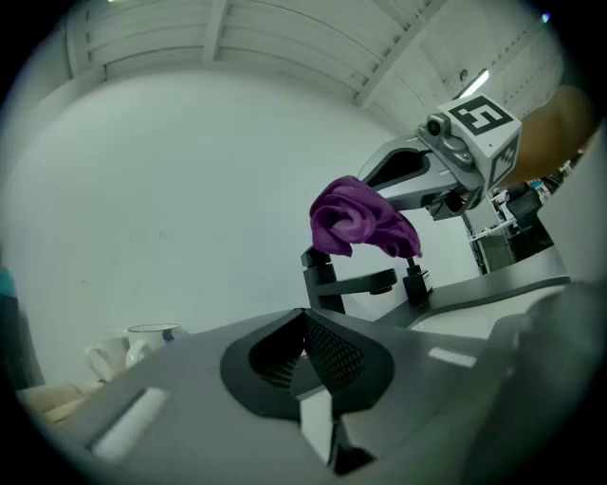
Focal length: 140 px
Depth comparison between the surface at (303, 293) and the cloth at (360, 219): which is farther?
the surface at (303, 293)
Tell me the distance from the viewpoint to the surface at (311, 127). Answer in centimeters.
about 57.5 cm
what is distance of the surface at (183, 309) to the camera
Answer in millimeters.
about 177 mm
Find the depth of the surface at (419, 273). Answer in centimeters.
about 36.5 cm
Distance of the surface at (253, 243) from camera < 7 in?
no
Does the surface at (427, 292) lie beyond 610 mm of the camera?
no
